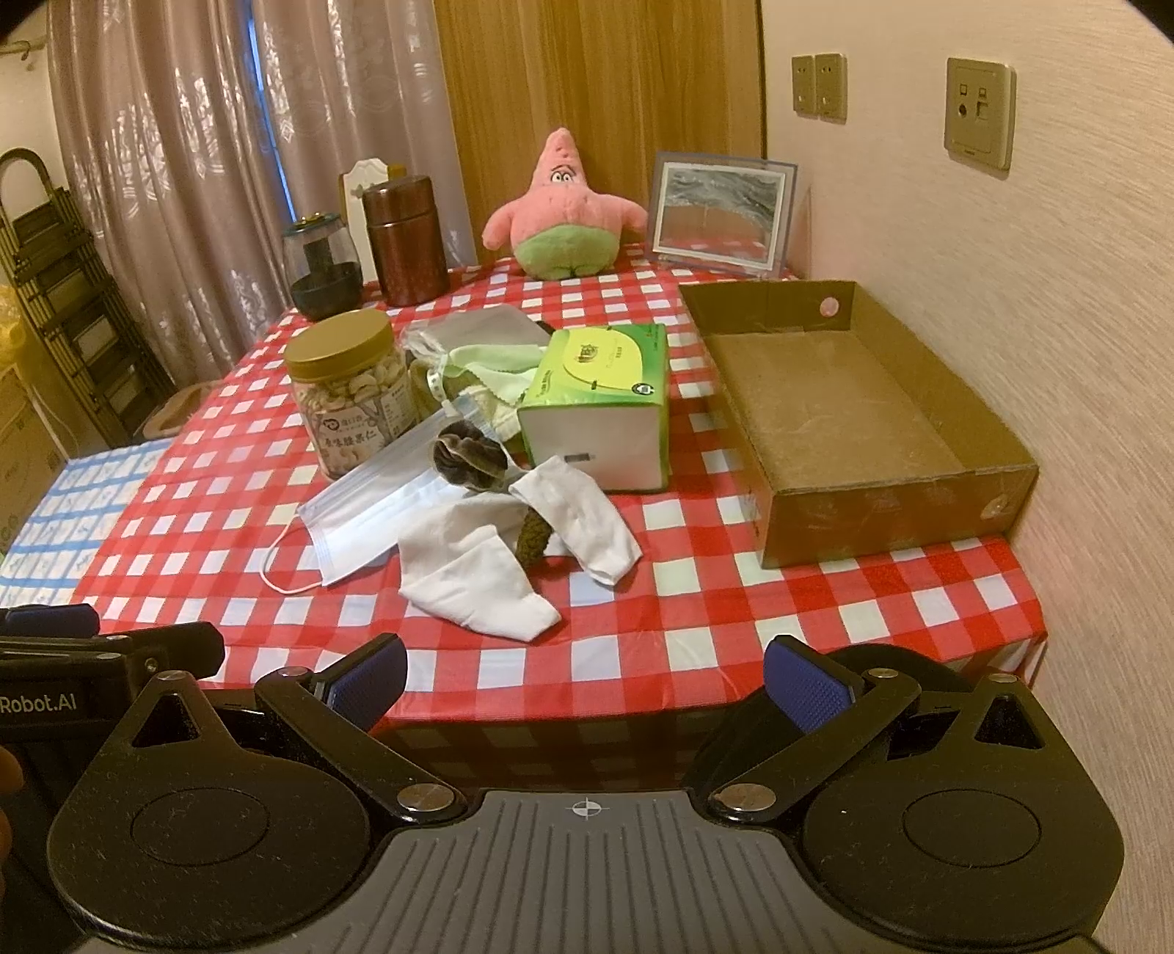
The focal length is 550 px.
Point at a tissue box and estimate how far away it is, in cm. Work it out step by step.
Location: (596, 398)
Opposite edges: (519, 407), (667, 407)
Span in the image = 667 - 519 = 148 px
Physical span ~ 9.9 cm
Depth = focal length * physical span / span in the image = 550 * 9.9 / 148 = 36.8 cm
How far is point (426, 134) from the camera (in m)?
1.39
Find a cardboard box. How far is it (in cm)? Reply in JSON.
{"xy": [866, 448], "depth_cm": 41.7}
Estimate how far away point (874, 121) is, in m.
0.41
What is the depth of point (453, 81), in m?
0.66
